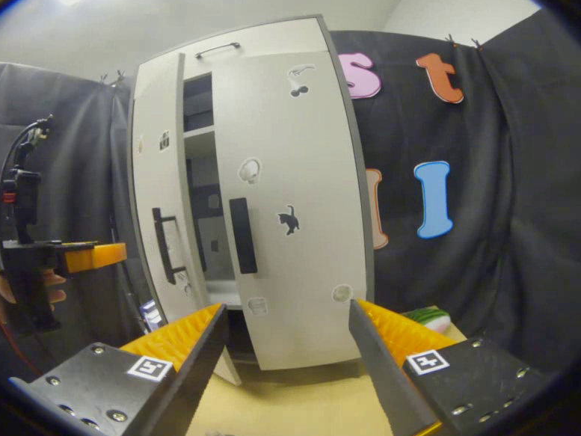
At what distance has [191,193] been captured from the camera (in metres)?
0.773

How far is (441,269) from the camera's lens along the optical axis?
2.775ft

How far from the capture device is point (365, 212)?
41.0cm

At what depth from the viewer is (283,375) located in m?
0.628

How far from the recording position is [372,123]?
0.767 metres

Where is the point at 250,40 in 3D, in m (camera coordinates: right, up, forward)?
(-0.095, 0.500, 0.434)

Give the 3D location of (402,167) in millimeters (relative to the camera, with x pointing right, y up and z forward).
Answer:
(411, 206, 789)

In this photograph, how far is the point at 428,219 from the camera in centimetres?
81.6

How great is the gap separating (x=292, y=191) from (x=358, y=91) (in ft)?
2.111

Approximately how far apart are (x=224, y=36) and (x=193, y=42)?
9.5cm

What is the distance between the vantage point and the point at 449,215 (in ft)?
2.636

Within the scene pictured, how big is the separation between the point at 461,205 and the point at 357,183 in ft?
2.274

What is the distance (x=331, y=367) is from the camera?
2.104 ft

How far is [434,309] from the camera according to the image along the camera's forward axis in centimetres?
66.7

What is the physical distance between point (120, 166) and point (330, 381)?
125.1 centimetres

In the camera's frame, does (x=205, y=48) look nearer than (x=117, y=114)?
Yes

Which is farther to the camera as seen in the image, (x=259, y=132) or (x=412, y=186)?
(x=412, y=186)

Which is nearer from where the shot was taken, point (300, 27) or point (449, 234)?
point (300, 27)

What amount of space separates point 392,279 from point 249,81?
0.897 meters

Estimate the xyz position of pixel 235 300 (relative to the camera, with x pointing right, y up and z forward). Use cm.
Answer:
(-13.8, -23.8, 56.4)

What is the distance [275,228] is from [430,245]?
0.732 metres
